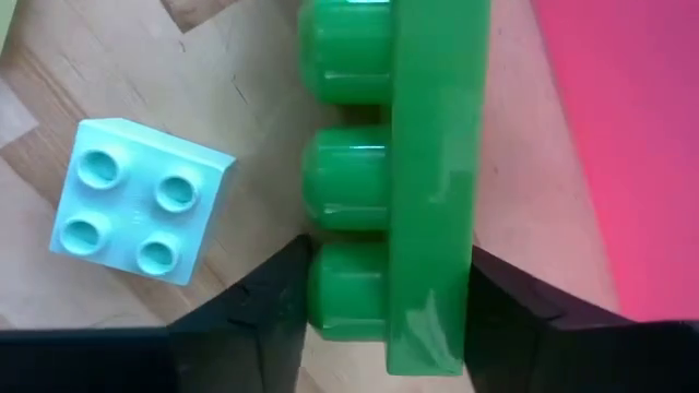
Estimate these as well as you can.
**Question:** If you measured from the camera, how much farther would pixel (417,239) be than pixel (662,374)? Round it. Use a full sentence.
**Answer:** The depth of pixel (417,239) exceeds that of pixel (662,374) by 4 cm.

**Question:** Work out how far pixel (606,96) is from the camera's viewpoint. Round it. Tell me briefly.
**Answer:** The photo places pixel (606,96) at a depth of 11 cm.

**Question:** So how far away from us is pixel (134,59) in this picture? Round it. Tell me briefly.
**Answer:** The range from the camera to pixel (134,59) is 9 cm.

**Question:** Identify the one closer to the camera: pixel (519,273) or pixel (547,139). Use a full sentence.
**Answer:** In the comparison between pixel (519,273) and pixel (547,139), the closer to the camera is pixel (519,273).

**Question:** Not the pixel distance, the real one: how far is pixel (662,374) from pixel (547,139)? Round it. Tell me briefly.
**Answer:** Pixel (662,374) and pixel (547,139) sit about 9 cm from each other.

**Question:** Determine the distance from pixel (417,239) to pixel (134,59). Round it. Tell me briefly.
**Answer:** Pixel (417,239) and pixel (134,59) are 8 cm apart.

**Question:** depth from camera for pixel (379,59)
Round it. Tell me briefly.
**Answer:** The depth of pixel (379,59) is 8 cm.

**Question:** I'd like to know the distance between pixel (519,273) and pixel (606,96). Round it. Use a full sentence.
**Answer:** Measured in 3D, the distance from pixel (519,273) to pixel (606,96) is 7 cm.

